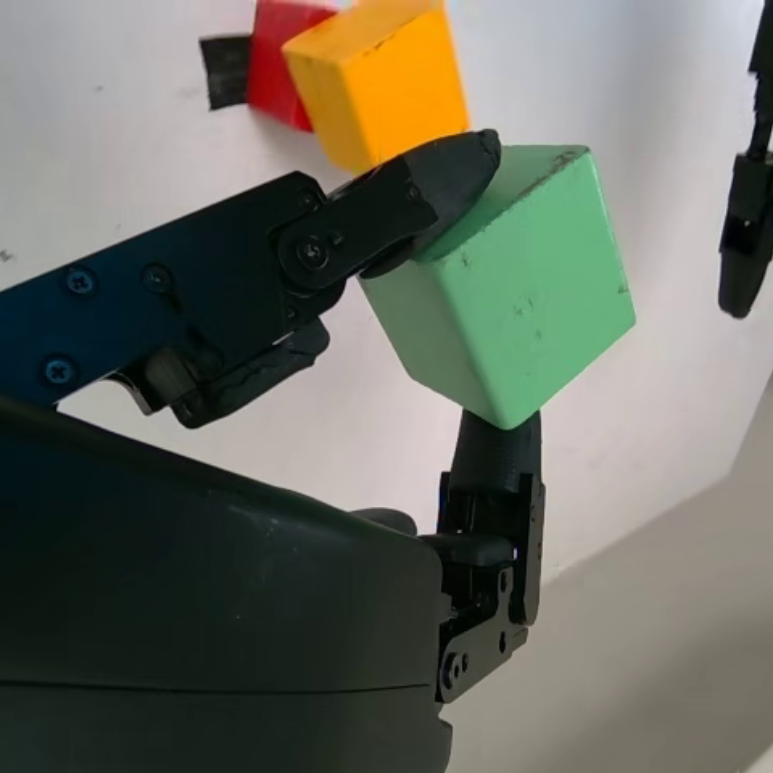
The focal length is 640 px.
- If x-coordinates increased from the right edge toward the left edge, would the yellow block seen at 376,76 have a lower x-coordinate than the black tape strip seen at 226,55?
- Yes.
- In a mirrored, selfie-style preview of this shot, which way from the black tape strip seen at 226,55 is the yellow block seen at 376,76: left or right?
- Left.
